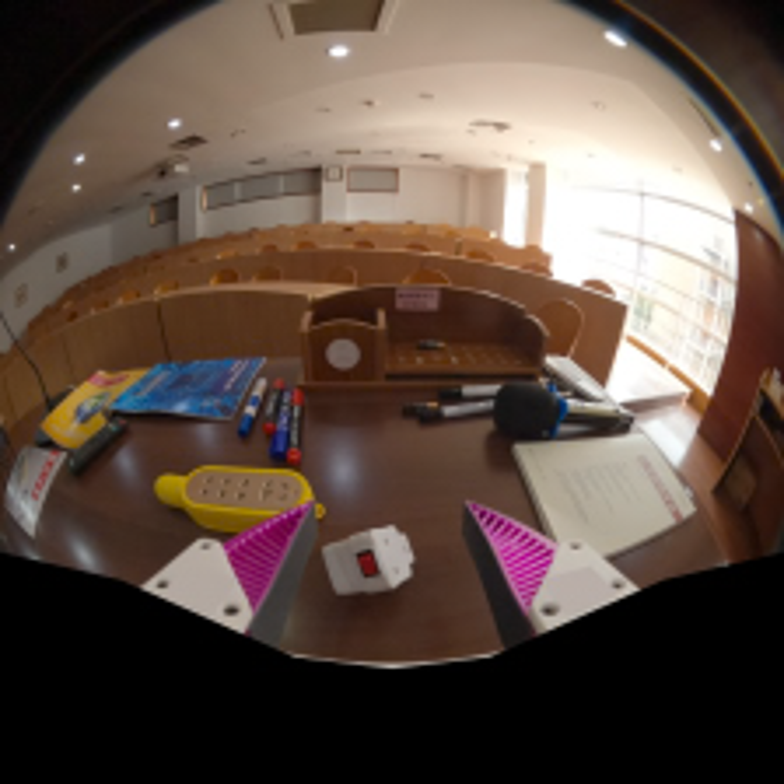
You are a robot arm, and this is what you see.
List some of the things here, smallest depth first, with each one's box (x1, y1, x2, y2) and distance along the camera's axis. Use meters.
- white paper booklet: [511, 434, 696, 556]; 0.272 m
- blue marker: [270, 388, 290, 462]; 0.347 m
- black microphone: [494, 382, 634, 441]; 0.364 m
- blue marker: [238, 378, 266, 438]; 0.393 m
- red marker: [262, 378, 287, 438]; 0.405 m
- wooden desk organizer: [301, 287, 546, 382]; 0.440 m
- blue book: [112, 357, 266, 420]; 0.453 m
- wooden chair: [532, 298, 584, 357]; 1.694 m
- wooden chair: [326, 266, 357, 287]; 2.275 m
- wooden chair: [210, 270, 238, 287]; 2.740 m

